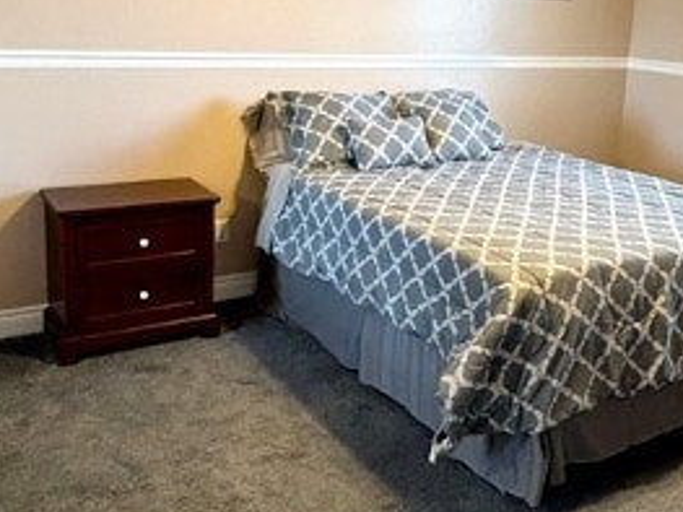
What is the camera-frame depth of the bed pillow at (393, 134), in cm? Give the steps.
Opposite edges: (344, 140), (428, 141)
Real size across the view ≈ 35.9 cm
Size in pixels = √((428 − 344)² + (141 − 140)²) = 84 px
Focal length ≈ 810 px
Depth = focal length × real size ÷ size in pixels = 810 × 35.9 ÷ 84 = 346.2 cm
